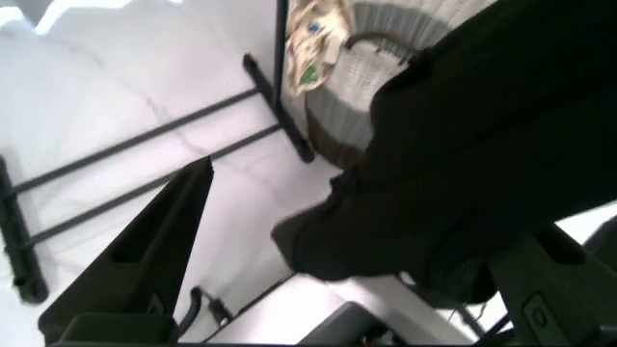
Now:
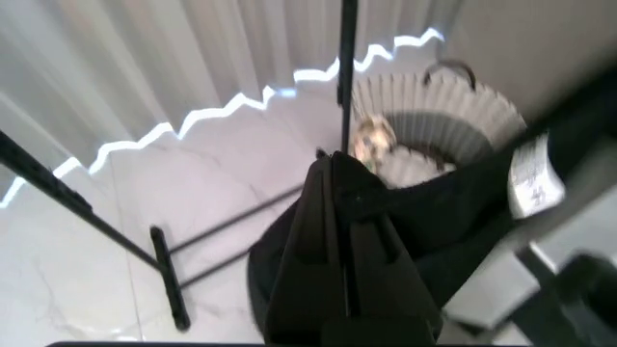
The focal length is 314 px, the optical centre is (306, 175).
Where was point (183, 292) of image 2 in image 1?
[38, 248]
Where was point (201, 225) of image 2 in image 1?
[69, 152]
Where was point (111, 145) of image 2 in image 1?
out of view
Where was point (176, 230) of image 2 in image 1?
[28, 160]
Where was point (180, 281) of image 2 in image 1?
[32, 233]
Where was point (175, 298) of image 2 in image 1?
[21, 258]
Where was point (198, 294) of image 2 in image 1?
[62, 248]
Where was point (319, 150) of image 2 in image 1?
[248, 58]
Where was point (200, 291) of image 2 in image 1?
[65, 246]
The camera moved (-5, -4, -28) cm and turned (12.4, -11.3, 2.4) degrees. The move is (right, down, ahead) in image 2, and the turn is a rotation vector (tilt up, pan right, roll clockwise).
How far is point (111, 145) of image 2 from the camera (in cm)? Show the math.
Match in image 1: out of view, so can't triangulate
Estimated depth ≈ 131.6 cm
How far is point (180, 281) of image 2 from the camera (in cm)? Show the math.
Match in image 1: (32, 233)
Lens distortion: small
Corrected for the turn = (32, 233) rotated by (-12.4, 11.3, -2.4) degrees = (117, 304)
Shift in x = 117 − 180 = -63 px
Pixels from centre = 117 − 306 = -189 px
Depth = (focal length × move right − pixels from centre × move ahead) ÷ shift = (314 × (-5) − (-189) × (-28)) ÷ (-63) = (-1570 − 5292) ÷ (-63) = -6862 ÷ (-63) = 108.9 cm
